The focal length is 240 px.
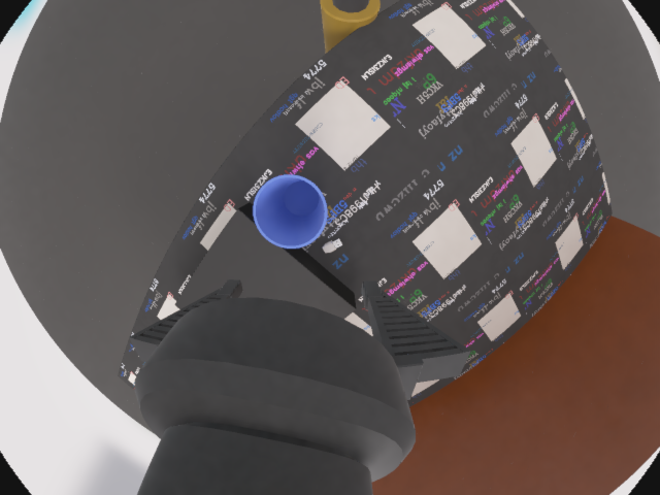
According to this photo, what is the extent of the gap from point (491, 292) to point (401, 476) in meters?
0.51

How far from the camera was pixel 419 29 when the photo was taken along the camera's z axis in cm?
24.8

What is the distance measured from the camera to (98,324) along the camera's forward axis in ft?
4.68

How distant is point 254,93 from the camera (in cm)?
86.3

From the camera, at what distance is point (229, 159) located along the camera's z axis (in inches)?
13.07

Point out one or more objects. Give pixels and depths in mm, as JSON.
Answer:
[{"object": "plug", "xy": [332, 245], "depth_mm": 368}, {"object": "box", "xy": [265, 270], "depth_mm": 340}, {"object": "cup", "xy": [290, 211], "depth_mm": 356}]

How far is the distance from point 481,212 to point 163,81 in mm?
1428

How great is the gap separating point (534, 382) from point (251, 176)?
701 mm

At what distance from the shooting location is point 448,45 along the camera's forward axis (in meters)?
0.26

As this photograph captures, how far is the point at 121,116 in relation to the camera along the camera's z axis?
854 millimetres

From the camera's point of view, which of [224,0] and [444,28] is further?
[224,0]

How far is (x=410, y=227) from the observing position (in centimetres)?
36.5

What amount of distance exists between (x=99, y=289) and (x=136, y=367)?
4.613 ft

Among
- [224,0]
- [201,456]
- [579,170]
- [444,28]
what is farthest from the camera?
[224,0]

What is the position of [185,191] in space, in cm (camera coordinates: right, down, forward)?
(-71.4, -27.7, 102.0)

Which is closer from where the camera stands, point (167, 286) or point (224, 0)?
point (167, 286)

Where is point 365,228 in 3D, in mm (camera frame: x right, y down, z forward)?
(55, -29, 367)

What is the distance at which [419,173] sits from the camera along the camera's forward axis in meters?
0.34
